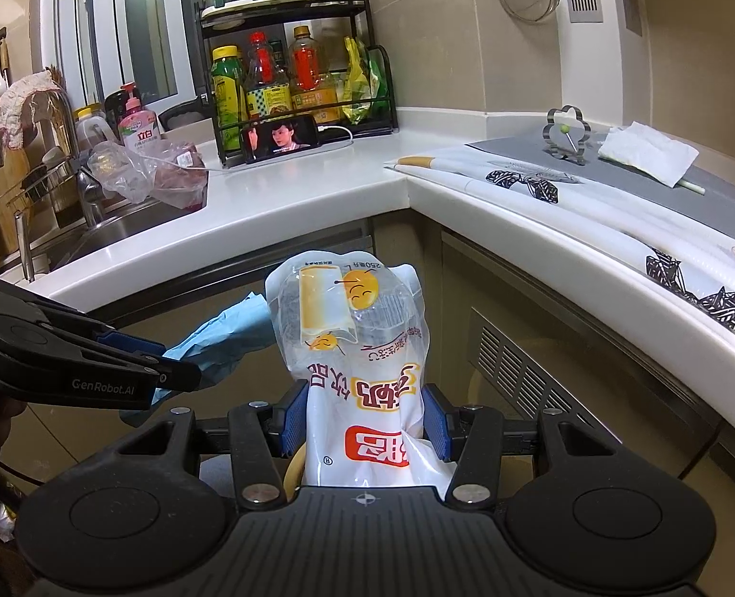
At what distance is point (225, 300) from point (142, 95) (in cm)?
82.1

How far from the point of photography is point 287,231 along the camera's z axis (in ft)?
1.243

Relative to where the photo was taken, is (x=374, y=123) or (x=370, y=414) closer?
(x=370, y=414)

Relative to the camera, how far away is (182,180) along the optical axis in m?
0.645

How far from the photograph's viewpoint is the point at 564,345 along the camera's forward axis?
0.274 meters

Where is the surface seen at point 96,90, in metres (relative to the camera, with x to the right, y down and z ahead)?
(-0.755, -0.588, 0.652)

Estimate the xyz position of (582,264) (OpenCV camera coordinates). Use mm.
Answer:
(145, -24, 210)

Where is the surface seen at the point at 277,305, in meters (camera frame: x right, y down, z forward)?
(-0.046, 0.004, 0.181)

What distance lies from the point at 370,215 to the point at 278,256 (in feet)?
0.378

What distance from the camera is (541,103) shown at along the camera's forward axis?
0.567 meters

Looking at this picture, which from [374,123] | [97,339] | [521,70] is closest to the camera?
[97,339]

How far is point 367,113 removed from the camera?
756mm

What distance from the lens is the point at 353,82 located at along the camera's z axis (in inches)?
28.04

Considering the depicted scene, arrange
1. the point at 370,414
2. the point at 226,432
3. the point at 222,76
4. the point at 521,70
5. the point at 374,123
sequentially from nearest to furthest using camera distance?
the point at 226,432 < the point at 370,414 < the point at 521,70 < the point at 222,76 < the point at 374,123

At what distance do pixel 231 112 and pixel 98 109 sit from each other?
38.8 cm

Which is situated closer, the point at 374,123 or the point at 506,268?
the point at 506,268

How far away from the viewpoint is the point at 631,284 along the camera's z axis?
17.6 cm

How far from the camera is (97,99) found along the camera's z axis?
26.23 inches

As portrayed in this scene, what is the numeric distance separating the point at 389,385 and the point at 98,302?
35.3 centimetres

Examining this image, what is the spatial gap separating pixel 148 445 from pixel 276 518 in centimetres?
4.5

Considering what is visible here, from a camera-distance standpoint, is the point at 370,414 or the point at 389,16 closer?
the point at 370,414

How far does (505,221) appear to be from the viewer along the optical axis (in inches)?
10.71

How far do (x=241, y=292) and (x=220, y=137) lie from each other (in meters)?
0.434
